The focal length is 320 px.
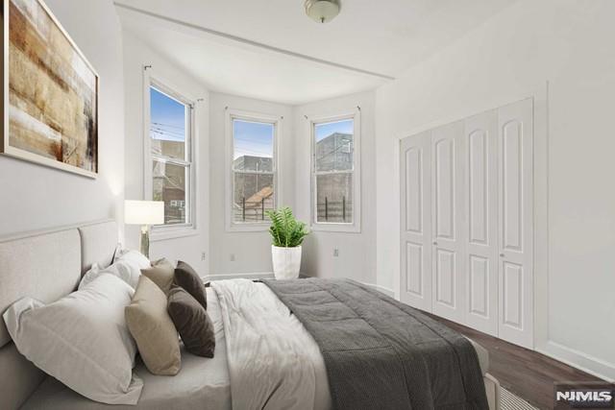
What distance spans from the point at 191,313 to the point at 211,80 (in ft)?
12.2

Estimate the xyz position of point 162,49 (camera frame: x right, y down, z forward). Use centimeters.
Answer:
(-158, -170, 348)

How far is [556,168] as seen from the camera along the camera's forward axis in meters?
2.44

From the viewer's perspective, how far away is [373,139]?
4.68 m

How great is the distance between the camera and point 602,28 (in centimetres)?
218

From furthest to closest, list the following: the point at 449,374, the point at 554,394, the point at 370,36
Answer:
the point at 370,36, the point at 554,394, the point at 449,374

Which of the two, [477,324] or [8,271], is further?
[477,324]

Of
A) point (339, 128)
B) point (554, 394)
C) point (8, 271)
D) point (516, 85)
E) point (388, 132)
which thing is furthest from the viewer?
point (339, 128)

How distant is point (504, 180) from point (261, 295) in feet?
7.54

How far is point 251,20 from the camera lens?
2.96 m

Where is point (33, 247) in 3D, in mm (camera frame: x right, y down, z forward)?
(-1010, 156, 1173)

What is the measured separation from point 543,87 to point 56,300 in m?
3.42

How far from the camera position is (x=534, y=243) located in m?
2.58

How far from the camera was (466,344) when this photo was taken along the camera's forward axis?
1553 millimetres

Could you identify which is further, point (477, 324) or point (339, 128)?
point (339, 128)

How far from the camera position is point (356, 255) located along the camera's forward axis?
4.83 meters

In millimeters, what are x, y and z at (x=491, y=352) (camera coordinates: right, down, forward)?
(1499, 1205, 2596)

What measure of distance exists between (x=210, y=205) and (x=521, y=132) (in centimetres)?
396

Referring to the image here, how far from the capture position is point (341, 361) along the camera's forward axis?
53.9 inches

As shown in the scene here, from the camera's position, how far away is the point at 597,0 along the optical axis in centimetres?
220

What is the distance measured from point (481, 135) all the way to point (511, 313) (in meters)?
1.61

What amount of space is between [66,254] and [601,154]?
3244mm

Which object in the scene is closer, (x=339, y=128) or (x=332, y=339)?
(x=332, y=339)
